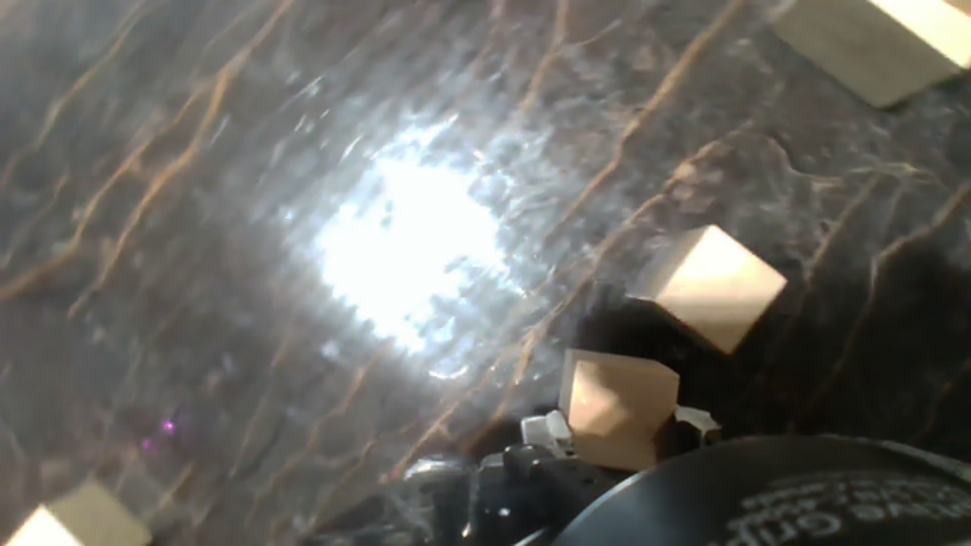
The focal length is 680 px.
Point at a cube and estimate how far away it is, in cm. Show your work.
Location: (709, 281)
Endpoints: (682, 322), (740, 244)
Size in the image = √((740 - 682)² + (322 - 244)²) = 97 px
True size ≈ 3.1 cm
Distance = focal length × true size / size in the image = 680 × 3.1 / 97 = 21.7 cm
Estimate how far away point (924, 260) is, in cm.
24.7
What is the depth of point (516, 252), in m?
0.250
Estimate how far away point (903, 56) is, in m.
0.211
